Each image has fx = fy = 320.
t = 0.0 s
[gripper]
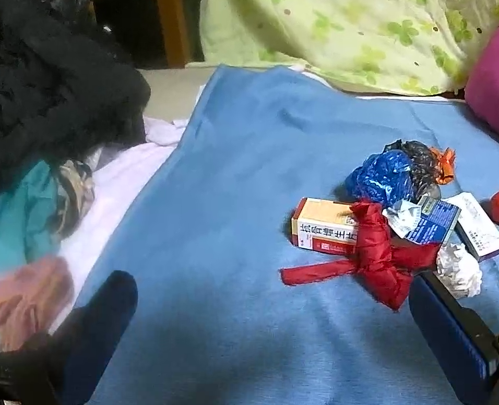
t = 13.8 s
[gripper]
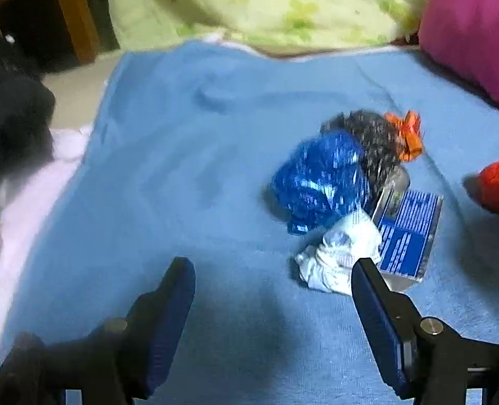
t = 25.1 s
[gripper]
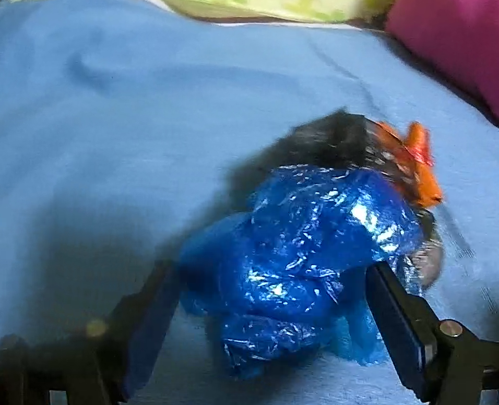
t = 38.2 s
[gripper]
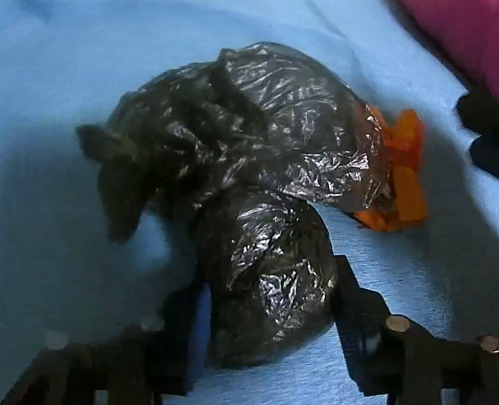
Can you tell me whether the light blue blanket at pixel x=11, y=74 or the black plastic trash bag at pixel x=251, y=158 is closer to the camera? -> black plastic trash bag
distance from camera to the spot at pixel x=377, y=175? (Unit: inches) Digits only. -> 4.5
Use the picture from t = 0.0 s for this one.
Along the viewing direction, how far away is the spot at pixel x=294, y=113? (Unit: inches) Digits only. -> 26.3
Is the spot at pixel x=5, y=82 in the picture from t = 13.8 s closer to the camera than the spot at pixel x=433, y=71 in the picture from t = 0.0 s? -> yep
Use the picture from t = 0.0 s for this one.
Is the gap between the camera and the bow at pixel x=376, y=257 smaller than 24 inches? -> yep
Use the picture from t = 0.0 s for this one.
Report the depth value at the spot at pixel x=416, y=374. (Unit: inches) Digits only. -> 9.2
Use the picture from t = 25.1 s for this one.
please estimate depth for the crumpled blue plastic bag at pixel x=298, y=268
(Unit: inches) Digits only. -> 4.2
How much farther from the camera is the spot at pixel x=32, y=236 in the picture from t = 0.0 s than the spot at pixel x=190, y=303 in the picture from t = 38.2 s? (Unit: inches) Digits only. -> 12.7
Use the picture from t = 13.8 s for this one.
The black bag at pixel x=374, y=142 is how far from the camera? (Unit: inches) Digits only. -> 12.2
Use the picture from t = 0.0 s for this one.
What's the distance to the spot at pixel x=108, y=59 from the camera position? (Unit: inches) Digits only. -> 25.7
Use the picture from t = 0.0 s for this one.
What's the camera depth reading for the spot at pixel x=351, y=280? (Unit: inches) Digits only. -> 13.2
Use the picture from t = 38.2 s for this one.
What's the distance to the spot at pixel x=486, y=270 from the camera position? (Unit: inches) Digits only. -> 6.1
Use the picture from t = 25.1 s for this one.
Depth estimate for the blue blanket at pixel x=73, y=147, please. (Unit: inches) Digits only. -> 9.1
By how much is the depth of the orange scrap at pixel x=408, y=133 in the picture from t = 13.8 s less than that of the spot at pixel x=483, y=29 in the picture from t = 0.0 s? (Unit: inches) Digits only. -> 11.9
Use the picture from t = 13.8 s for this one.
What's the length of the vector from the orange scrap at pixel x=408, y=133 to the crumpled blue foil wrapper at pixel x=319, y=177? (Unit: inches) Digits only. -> 6.2
